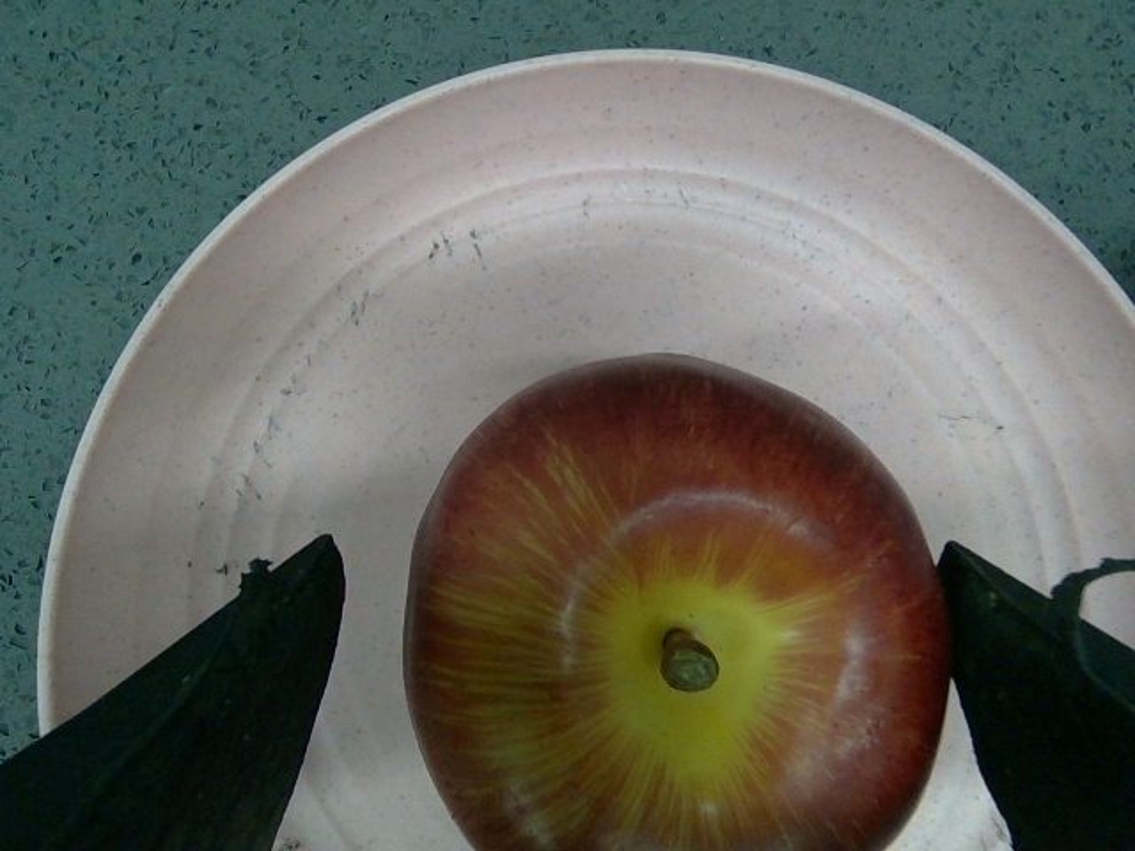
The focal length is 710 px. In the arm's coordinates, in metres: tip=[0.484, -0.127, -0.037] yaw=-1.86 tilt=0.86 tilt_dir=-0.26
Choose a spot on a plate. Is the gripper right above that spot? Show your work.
Plate: at (529, 220)
Spot straight below the gripper: (638, 564)
Gap right in the image: about -0.020 m
Gap up in the image: about 0.083 m
Image right, in the arm's axes = (cos(yaw), sin(yaw)) = (cos(-1.86), sin(-1.86)) = (-0.285, -0.958)
Image up, in the arm's axes = (-sin(yaw), cos(yaw)) = (0.958, -0.285)
Move = gap right * image right + gap up * image up = -0.020 * (-0.285, -0.958) + 0.083 * (0.958, -0.285) = (0.085, -0.004) m
Goal = tip + move = (0.484, -0.127) + (0.085, -0.004) = (0.569, -0.131) m
Length of the move = sqrt(0.085^2 + (-0.004)^2) = 0.085 m
Lined up (within 0.02 m)? 0.085 >= 0.02, so no
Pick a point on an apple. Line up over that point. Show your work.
Apple: at (680, 633)
Spot straight below the gripper: (638, 564)
Gap right in the image: about 0.003 m
Gap up in the image: about -0.011 m
Image right, in the arm's axes = (cos(yaw), sin(yaw)) = (cos(-1.86), sin(-1.86)) = (-0.285, -0.958)
Image up, in the arm's axes = (-sin(yaw), cos(yaw)) = (0.958, -0.285)
Move = gap right * image right + gap up * image up = 0.003 * (-0.285, -0.958) + (-0.011) * (0.958, -0.285) = (-0.011, 0.000) m
Goal = tip + move = (0.484, -0.127) + (-0.011, 0.000) = (0.473, -0.127) m
Length of the move = sqrt((-0.011)^2 + 0.000^2) = 0.011 m
Lined up already (within 0.02 m)? 0.011 < 0.02, so yes
